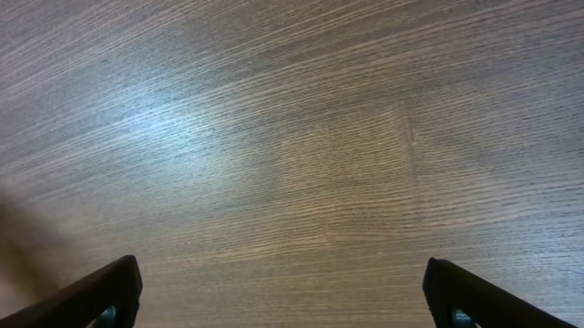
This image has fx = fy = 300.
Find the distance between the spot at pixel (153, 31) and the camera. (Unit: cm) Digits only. 23.2
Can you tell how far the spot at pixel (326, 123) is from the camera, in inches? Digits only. 8.7
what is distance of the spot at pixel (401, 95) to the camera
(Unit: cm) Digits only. 20.3
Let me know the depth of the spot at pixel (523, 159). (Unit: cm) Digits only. 19.5
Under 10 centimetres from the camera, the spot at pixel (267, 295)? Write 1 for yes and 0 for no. 0
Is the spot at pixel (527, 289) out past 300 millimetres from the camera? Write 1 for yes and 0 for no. 0
